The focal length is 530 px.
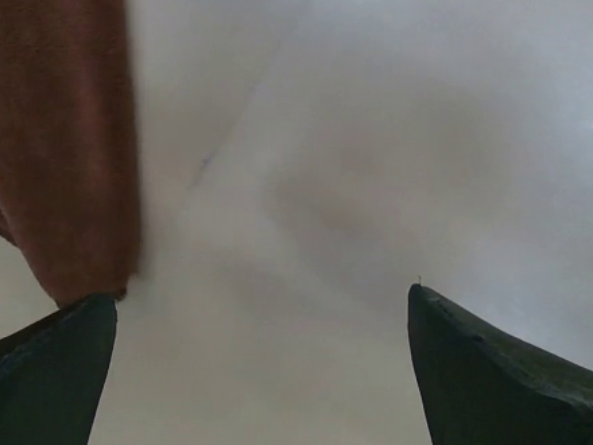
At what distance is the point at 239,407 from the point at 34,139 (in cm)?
14.3

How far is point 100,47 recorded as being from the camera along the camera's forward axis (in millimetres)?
197

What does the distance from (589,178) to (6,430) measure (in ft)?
0.565

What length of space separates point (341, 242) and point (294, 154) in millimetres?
37

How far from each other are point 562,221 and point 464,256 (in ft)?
0.109

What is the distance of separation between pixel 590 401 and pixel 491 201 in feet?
0.379

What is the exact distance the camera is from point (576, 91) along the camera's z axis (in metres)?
0.165

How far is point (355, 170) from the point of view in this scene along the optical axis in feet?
0.624

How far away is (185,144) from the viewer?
20.4 centimetres

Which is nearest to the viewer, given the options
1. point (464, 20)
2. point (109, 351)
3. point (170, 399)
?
point (109, 351)

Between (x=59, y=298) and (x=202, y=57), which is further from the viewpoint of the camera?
(x=59, y=298)

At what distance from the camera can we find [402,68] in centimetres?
17.6

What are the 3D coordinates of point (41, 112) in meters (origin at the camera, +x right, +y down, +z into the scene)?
(-0.100, -0.043, 0.204)

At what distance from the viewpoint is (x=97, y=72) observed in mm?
199

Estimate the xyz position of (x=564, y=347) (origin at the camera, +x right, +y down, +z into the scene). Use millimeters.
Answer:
(95, 44, 190)

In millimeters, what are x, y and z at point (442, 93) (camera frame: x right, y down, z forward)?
(47, -42, 175)

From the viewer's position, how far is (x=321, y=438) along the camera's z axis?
23.1 cm

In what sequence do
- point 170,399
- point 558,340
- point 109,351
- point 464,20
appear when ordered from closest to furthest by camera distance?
point 109,351, point 464,20, point 558,340, point 170,399

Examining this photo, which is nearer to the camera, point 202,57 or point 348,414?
point 202,57

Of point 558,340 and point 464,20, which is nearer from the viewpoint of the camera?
point 464,20

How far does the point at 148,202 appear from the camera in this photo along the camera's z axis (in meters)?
0.216

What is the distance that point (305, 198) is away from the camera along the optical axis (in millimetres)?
198
